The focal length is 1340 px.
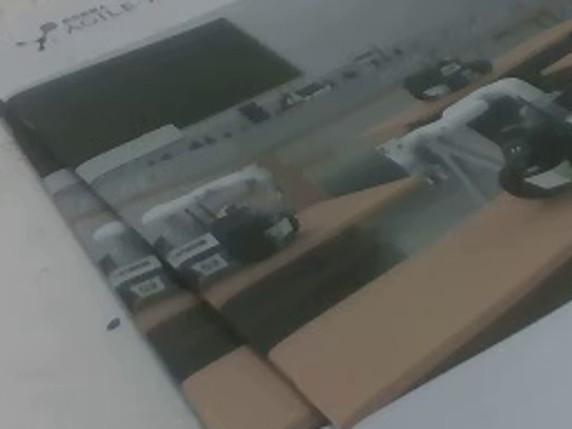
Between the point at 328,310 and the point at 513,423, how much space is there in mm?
62

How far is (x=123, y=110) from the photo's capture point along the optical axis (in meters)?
0.435

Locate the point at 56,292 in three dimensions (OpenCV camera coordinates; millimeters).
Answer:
(-62, 21, 368)

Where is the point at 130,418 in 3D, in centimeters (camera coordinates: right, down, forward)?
(-3.8, 5.0, 32.5)

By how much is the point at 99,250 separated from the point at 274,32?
0.119 meters

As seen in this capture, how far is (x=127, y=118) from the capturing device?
430 millimetres

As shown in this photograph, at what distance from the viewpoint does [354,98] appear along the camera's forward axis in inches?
16.56

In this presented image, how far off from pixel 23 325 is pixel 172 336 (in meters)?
0.042

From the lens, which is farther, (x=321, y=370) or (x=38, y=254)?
(x=38, y=254)

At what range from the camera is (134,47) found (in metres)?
0.465

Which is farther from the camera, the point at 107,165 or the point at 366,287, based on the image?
the point at 107,165

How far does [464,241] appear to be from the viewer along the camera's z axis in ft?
1.177

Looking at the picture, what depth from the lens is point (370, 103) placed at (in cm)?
41.7

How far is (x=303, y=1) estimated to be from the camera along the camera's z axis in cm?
47.4

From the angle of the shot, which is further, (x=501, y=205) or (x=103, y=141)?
(x=103, y=141)

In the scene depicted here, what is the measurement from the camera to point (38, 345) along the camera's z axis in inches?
13.85

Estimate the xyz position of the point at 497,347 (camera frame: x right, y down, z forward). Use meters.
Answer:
(0.052, 0.033, 0.324)

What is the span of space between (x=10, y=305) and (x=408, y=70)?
0.148m

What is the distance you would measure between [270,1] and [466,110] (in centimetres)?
10.2

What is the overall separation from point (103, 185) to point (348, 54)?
9.5 centimetres

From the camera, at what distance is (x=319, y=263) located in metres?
0.360
